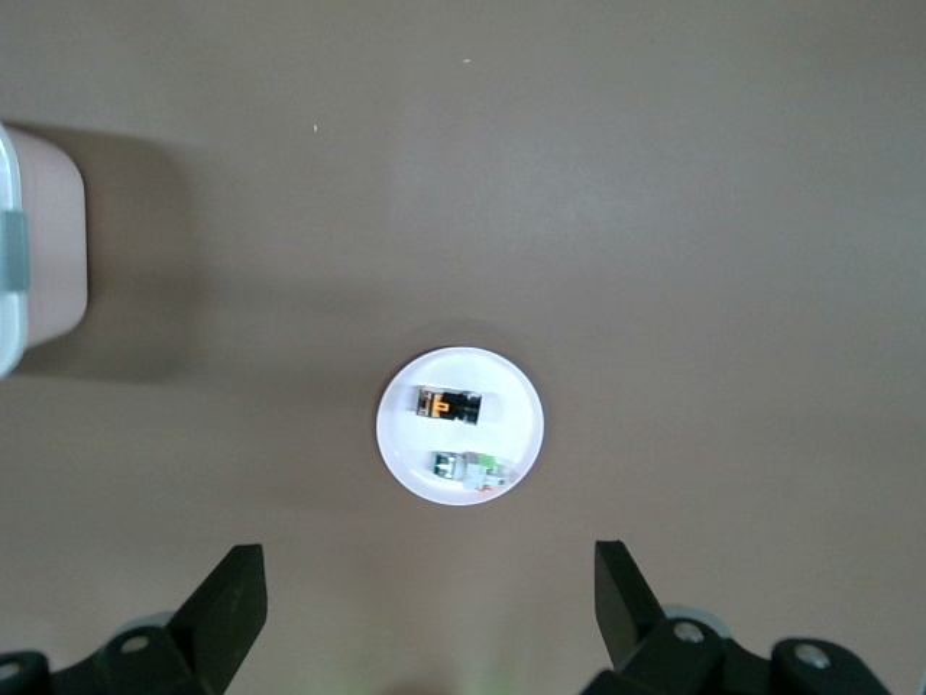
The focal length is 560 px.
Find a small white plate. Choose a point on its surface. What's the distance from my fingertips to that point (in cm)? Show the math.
Where the fingertips would meet: pixel (429, 553), depth ≈ 16.4 cm
Small white plate: pixel (510, 430), depth ≈ 63.6 cm
Ahead = object depth − fingertip depth = 63.6 − 16.4 = 47.2 cm
Right of the fingertips ≈ 6.0 cm
Down from the fingertips ≈ 3.2 cm
Straight-line distance = √(ahead² + right² + down²) = √(47.2² + 6.0² + 3.2²) = 47.7 cm
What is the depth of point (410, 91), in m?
0.560
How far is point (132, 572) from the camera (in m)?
0.652
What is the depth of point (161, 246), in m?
0.579
